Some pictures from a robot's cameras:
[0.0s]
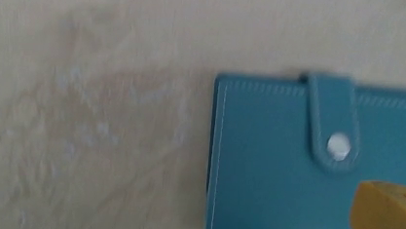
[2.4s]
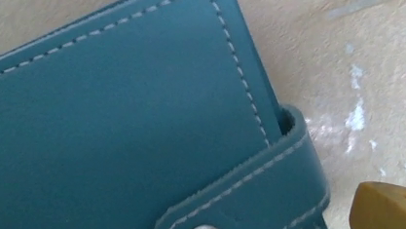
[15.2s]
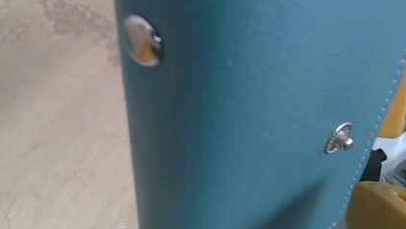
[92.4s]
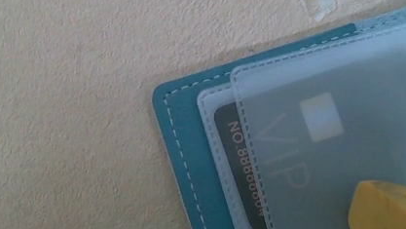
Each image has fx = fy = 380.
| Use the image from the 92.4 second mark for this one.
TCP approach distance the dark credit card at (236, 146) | 11 millimeters |
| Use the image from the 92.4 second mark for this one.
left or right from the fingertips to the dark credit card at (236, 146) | right |
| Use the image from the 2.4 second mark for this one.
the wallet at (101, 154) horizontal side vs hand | left |
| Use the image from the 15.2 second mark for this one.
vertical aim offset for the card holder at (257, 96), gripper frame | 44 millimeters up |
